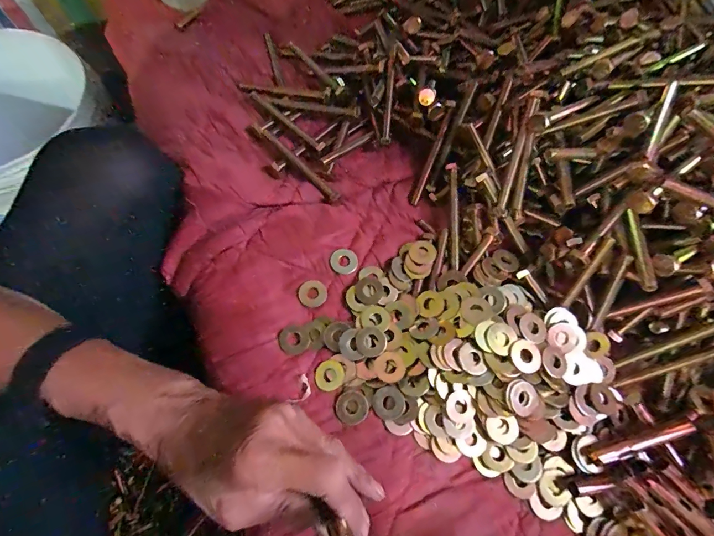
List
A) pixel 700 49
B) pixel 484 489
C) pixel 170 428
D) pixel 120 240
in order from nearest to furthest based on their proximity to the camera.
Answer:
pixel 170 428 < pixel 484 489 < pixel 120 240 < pixel 700 49

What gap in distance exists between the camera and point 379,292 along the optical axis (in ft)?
1.051

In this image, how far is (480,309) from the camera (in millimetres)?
304

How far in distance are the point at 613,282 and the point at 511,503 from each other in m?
0.188

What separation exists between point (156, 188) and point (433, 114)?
0.890 ft

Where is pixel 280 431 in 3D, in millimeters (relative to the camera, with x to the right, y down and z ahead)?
(-47, 98, 221)

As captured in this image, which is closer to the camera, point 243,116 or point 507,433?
point 507,433

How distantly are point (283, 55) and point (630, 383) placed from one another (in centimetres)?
48.0

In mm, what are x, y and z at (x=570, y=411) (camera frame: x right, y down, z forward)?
(165, 111, 291)

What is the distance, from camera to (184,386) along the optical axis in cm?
26.4

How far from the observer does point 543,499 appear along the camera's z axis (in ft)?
0.928

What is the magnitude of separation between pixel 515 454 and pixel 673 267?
18.2 centimetres

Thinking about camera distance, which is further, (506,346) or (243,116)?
(243,116)

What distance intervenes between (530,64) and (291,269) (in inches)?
11.69

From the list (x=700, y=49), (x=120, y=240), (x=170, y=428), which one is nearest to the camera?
(x=170, y=428)

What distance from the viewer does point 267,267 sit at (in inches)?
12.72

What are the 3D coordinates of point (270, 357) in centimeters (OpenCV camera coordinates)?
(-7.2, 7.3, 30.1)

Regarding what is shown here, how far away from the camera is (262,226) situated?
12.97 inches

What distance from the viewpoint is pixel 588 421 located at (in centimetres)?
29.3

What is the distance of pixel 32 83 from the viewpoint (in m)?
0.686

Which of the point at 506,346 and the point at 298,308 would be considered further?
the point at 298,308

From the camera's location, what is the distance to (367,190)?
365mm

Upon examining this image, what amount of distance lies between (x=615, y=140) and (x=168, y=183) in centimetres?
38.4
